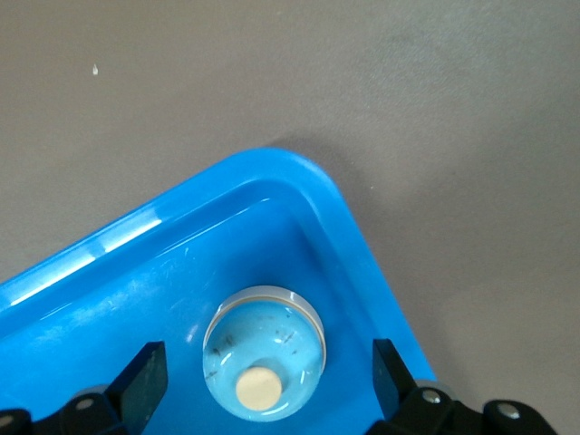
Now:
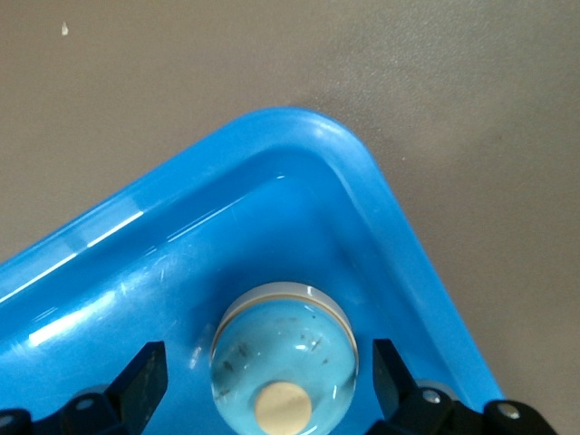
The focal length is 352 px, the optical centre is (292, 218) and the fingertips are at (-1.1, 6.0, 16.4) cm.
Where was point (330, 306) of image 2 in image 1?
[303, 307]
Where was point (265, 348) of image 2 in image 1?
[247, 340]
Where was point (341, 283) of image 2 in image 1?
[315, 288]
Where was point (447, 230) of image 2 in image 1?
[406, 248]
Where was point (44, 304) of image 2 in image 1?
[67, 298]
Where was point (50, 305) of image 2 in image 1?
[70, 299]
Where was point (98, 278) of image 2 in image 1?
[112, 277]
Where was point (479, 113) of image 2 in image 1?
[437, 152]
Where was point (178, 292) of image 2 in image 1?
[180, 290]
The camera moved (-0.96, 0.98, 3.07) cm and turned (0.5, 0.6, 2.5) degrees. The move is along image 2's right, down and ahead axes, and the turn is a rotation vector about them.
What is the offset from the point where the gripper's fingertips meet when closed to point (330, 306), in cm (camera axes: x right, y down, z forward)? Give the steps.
In image 1: (303, 307)
Lens distortion: small
Corrected for the turn = (303, 307) rotated by (-0.5, -0.6, -2.5) degrees = (303, 310)
Disparity in x = 303 - 330 = -27 px
Pixels from centre = 303 - 292 = 11 px
Depth = (focal length * move right - pixels from centre * move ahead) / disparity = (352 * (-0.96) - 11 * 3.07) / (-27) = (-337.92 - 33.77) / (-27) = -371.69 / (-27) = 13.8 cm
Right of the camera = (x - centre x) * depth / focal length = (330 - 292) * 13.8 / 352 = 1.5 cm
Down from the camera = (y - centre y) * depth / focal length = (306 - 218) * 13.8 / 352 = 3.5 cm
From the fingertips = (right, down, depth) - fingertips = (1.5, 3.5, 13.8) - (-1.1, 6.0, 16.4) = (2.6, -2.5, -2.6) cm
Would the fingertips close on that exact spot? no
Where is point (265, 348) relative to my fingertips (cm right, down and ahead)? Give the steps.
In image 1: (247, 340)
Lens distortion: small
Corrected for the turn = (247, 340) rotated by (-0.5, -0.6, -2.5) degrees = (249, 346)
Disparity in x = 249 - 265 = -16 px
Pixels from centre = 249 - 292 = -43 px
Depth = (focal length * move right - pixels from centre * move ahead) / disparity = (352 * (-0.96) - (-43) * 3.07) / (-16) = (-337.92 - (-132.01)) / (-16) = -205.91 / (-16) = 12.9 cm
Right of the camera = (x - centre x) * depth / focal length = (265 - 292) * 12.9 / 352 = -1.0 cm
Down from the camera = (y - centre y) * depth / focal length = (348 - 218) * 12.9 / 352 = 4.8 cm
From the fingertips = (right, down, depth) - fingertips = (-1.0, 4.8, 12.9) - (-1.1, 6.0, 16.4) = (0.1, -1.2, -3.5) cm
Would the fingertips close on that exact spot? maybe
